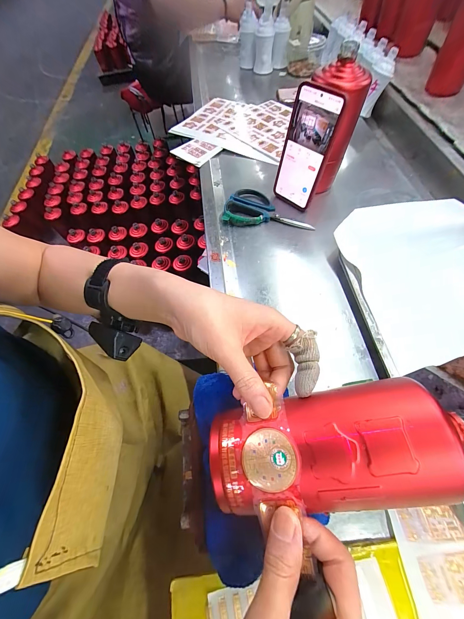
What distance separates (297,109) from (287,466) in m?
0.482

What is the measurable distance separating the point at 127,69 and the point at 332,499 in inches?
115.43

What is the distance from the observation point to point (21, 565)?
0.378ft

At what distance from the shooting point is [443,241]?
39.0 cm

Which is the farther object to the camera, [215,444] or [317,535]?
[215,444]

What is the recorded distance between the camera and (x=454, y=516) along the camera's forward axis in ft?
0.806

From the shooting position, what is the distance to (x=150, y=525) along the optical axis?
0.319 m

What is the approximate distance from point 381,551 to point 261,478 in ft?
0.568

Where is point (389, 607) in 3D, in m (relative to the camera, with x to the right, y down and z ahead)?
(0.138, 0.260, 0.217)

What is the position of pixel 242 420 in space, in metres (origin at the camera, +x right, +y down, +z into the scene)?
(0.009, 0.089, 0.199)

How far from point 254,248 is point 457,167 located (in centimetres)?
41.6

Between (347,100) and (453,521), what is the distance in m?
0.510

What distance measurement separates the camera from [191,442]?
27.3 cm

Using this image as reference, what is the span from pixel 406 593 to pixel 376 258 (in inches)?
16.22

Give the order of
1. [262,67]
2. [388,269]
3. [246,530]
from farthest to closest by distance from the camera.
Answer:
[262,67]
[388,269]
[246,530]

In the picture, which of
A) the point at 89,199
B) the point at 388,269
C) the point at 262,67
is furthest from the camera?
the point at 89,199

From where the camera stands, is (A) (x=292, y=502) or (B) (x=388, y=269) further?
(B) (x=388, y=269)

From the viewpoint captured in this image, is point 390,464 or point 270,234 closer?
point 390,464

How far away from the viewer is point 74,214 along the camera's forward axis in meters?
1.206

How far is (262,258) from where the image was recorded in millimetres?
415

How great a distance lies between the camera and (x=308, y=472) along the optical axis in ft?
0.569

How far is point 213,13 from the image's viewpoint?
0.979m

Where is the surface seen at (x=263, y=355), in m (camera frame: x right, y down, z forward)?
(0.031, 0.045, 0.242)
